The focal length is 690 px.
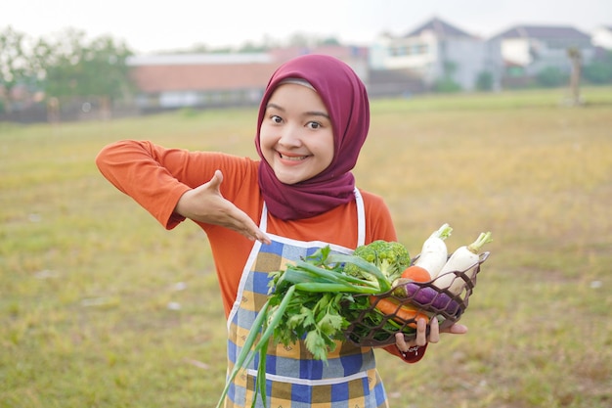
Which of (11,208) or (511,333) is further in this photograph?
(11,208)

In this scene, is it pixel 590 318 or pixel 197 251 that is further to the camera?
pixel 197 251

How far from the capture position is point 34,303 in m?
5.75

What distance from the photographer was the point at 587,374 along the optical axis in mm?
4164

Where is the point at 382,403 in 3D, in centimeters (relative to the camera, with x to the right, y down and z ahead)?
(25, 64, 222)

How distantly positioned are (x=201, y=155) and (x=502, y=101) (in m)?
38.4

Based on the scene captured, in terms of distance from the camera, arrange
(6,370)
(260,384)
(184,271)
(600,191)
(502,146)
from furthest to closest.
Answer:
(502,146), (600,191), (184,271), (6,370), (260,384)

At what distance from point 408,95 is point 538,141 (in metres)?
46.9

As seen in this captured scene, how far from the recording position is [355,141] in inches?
86.0

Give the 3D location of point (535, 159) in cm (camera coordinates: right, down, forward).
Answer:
(443, -85, 1336)

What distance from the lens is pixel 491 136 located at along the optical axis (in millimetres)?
18984

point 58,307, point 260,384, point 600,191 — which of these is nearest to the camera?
point 260,384

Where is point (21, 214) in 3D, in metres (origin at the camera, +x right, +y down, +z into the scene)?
(-4.04, 0.15, 9.84)

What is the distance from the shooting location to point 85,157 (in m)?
18.3

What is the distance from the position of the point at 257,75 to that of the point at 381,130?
36702 millimetres

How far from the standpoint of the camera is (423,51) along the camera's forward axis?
7694 centimetres

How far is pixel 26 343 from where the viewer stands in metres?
4.89

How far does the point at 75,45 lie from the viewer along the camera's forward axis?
179ft

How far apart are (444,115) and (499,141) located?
1224 cm

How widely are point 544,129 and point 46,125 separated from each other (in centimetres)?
3094

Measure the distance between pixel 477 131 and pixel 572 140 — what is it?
4.63 metres

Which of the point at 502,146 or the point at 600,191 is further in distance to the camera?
the point at 502,146

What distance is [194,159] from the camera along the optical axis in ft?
7.15
